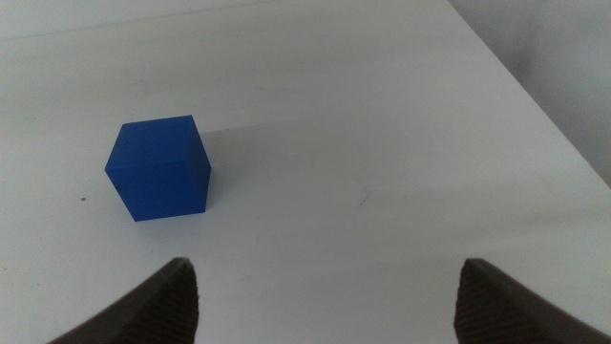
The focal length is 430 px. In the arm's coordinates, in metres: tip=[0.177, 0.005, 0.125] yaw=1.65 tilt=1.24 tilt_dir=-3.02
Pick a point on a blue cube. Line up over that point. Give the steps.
Blue cube: at (159, 168)
Going straight down, the gripper lands: below the picture
Offset right in the picture ≈ -0.109 m
Offset up in the picture ≈ 0.143 m
Picture right, in the arm's axes = (cos(yaw), sin(yaw)) = (cos(1.65), sin(1.65)) = (-0.079, 0.997)
Picture up, in the arm's axes = (-sin(yaw), cos(yaw)) = (-0.997, -0.079)
Move = offset right × picture right + offset up × picture up = -0.109 × (-0.079, 0.997) + 0.143 × (-0.997, -0.079) = (-0.134, -0.120) m
Goal = tip + move = (0.177, 0.005) + (-0.134, -0.120) = (0.043, -0.115) m
Distance to move = √((-0.134)² + (-0.120)²) = 0.180 m
Already lined up (within 0.02 m)? 0.180 ≥ 0.02, so no
